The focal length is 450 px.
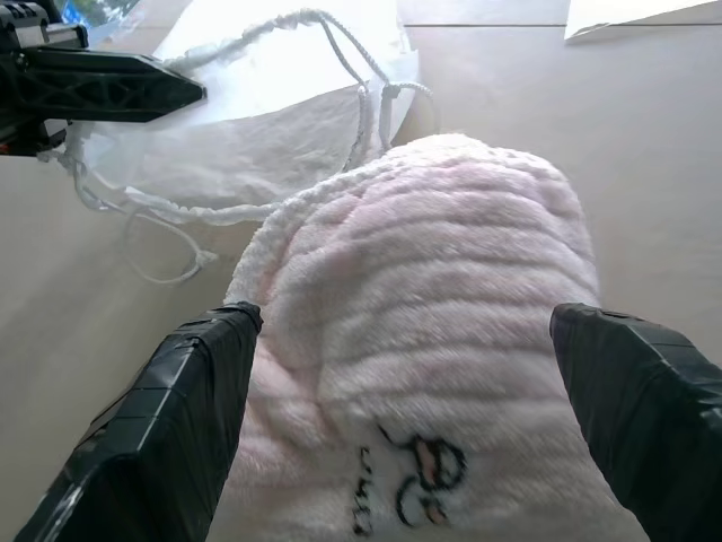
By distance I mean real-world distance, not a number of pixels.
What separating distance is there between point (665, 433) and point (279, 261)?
10.6 cm

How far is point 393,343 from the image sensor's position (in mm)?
112

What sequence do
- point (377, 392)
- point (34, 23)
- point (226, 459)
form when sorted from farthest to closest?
point (34, 23) → point (377, 392) → point (226, 459)

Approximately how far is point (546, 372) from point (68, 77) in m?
0.21

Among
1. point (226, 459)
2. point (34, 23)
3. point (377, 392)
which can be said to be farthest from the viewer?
point (34, 23)

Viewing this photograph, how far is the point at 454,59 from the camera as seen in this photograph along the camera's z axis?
26.0cm

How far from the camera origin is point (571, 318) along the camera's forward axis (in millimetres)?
90

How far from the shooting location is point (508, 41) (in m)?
0.25

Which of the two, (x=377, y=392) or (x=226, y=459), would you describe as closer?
(x=226, y=459)

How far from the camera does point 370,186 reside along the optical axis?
0.14m

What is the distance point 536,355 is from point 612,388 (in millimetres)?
22

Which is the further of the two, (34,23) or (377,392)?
(34,23)

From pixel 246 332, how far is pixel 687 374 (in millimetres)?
77

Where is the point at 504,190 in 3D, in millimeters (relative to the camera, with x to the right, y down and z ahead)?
(41, -22, 123)

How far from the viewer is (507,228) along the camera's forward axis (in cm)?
11.1

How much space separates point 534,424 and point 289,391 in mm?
64

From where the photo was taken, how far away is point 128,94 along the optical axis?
193mm

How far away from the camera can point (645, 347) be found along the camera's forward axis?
0.07 meters

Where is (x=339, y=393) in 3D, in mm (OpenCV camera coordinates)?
(-4, 31, 114)

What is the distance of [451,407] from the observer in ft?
0.34

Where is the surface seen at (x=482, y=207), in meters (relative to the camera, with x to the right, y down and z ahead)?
(0.034, -0.017, 0.119)

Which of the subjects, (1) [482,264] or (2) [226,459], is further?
(1) [482,264]

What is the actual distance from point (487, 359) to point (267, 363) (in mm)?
65
